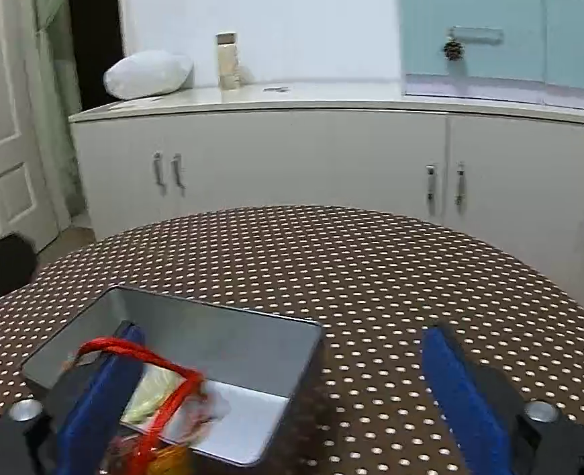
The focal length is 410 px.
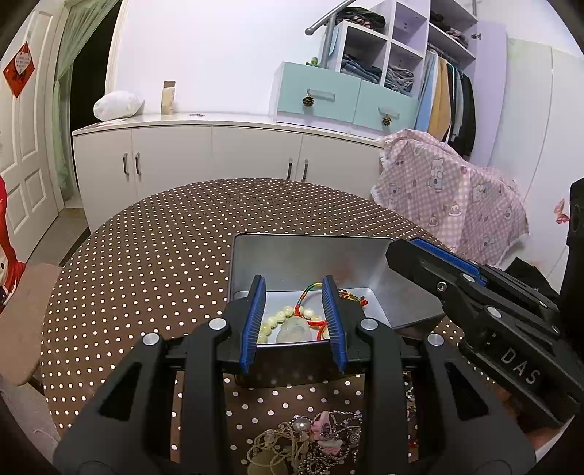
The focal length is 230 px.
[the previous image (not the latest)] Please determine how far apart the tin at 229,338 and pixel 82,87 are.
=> 255 centimeters
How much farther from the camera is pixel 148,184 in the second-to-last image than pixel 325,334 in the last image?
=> 104 centimeters
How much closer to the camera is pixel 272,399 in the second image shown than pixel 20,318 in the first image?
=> 21 centimeters
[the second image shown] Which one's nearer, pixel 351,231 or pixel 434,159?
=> pixel 351,231
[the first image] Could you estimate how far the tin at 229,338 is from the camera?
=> 24 centimeters
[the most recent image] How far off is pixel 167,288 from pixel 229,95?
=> 125 centimeters
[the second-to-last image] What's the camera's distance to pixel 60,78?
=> 211 centimeters
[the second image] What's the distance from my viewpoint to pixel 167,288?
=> 18 centimeters
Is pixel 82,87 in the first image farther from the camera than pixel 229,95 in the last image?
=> yes
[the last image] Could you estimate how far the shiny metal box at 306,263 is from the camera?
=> 19 centimeters
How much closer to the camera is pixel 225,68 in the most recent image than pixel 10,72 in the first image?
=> 66 centimeters
